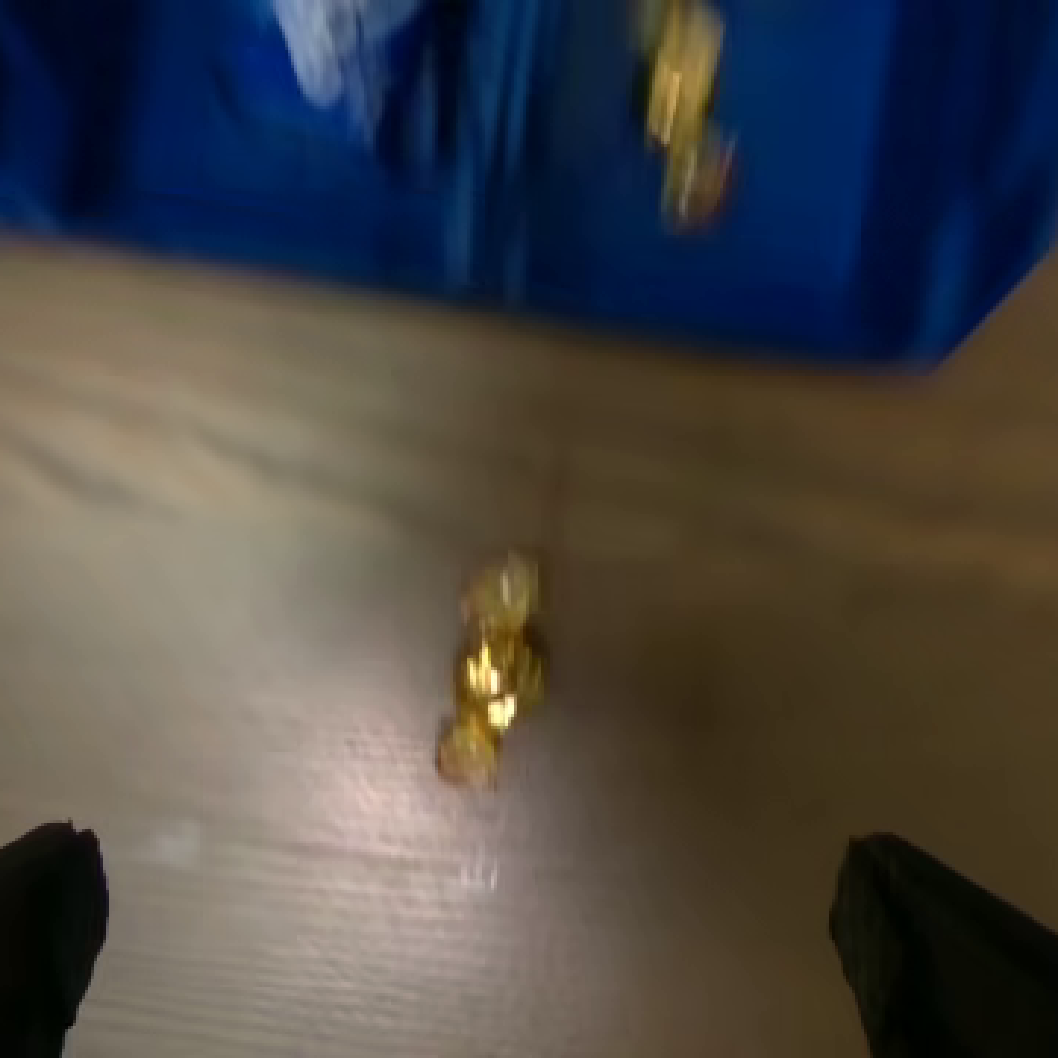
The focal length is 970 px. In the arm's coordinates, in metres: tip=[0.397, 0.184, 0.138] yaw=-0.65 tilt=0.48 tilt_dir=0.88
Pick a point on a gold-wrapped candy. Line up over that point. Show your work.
Gold-wrapped candy: pixel (495, 674)
Going straight down, the gripper lands at: (472, 646)
Error right in the image ≈ 0.006 m
Error up in the image ≈ -0.007 m
Image right, in the arm's axes = (cos(yaw), sin(yaw)) = (cos(-0.65), sin(-0.65)) = (0.796, -0.605)
Image up, in the arm's axes = (-sin(yaw), cos(yaw)) = (0.605, 0.796)
Move = error right × image right + error up × image up = 0.006 × (0.796, -0.605) + (-0.007) × (0.605, 0.796) = (0.001, -0.009) m
New position = tip + move = (0.397, 0.184) + (0.001, -0.009) = (0.398, 0.175) m
Length of the move = √(0.001² + (-0.009)²) = 0.009 m
Lined up already (within 0.02 m)? 0.009 < 0.02, so yes
